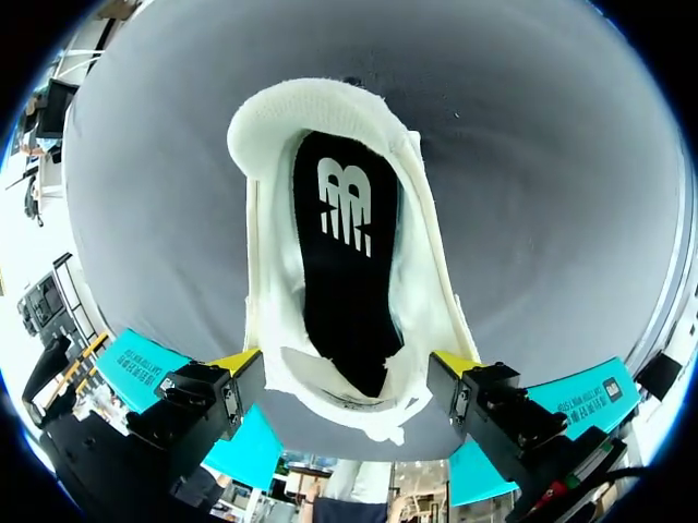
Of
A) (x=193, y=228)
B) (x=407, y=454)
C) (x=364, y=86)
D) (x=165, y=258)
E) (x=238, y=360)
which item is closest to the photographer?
(x=238, y=360)

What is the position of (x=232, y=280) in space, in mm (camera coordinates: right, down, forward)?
(-115, 13, 211)

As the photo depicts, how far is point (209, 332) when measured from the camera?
0.840ft

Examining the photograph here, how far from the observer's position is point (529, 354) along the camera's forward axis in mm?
203

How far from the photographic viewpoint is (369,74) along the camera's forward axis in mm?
119

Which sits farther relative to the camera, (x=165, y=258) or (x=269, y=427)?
(x=269, y=427)

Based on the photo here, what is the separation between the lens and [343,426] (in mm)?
312

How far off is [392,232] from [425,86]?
11.1cm

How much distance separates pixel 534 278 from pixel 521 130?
133mm

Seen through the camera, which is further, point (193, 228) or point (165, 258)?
point (165, 258)

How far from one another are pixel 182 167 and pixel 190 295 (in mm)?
152

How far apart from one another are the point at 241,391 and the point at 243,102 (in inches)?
7.75

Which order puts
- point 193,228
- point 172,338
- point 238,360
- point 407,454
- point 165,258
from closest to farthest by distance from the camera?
point 238,360 → point 193,228 → point 165,258 → point 172,338 → point 407,454

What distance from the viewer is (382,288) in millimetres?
143

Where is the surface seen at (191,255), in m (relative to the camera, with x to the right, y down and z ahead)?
(-0.167, -0.013, 0.207)

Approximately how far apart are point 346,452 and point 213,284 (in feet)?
1.44

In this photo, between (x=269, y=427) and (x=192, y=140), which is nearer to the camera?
(x=192, y=140)

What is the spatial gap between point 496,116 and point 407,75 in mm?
72

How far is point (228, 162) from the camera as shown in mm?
160

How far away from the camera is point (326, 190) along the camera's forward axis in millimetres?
122

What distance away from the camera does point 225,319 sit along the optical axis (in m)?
0.24

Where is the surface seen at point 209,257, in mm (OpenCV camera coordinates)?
(-139, -10, 203)

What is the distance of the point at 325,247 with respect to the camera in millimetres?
139
